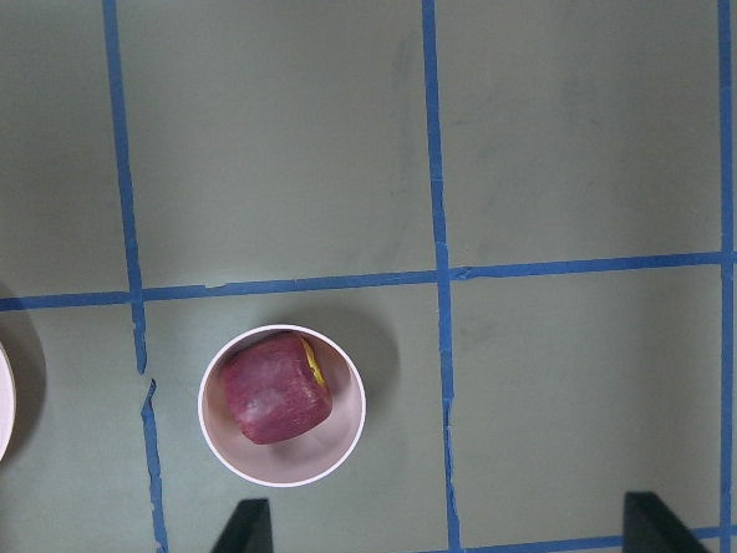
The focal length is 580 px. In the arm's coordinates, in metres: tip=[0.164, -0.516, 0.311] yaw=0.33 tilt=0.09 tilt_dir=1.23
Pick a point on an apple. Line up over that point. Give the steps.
Apple: pixel (275, 386)
Spot straight below the gripper: (399, 358)
Gap right in the image ≈ -0.090 m
Gap up in the image ≈ -0.008 m
Image right, in the arm's axes = (cos(yaw), sin(yaw)) = (cos(0.33), sin(0.33)) = (0.946, 0.324)
Image up, in the arm's axes = (-sin(yaw), cos(yaw)) = (-0.324, 0.946)
Move = gap right × image right + gap up × image up = -0.090 × (0.946, 0.324) + (-0.008) × (-0.324, 0.946) = (-0.083, -0.037) m
Goal = tip + move = (0.164, -0.516) + (-0.083, -0.037) = (0.081, -0.553) m
Distance to move = √((-0.083)² + (-0.037)²) = 0.091 m
Lined up already (within 0.02 m)? 0.091 ≥ 0.02, so no
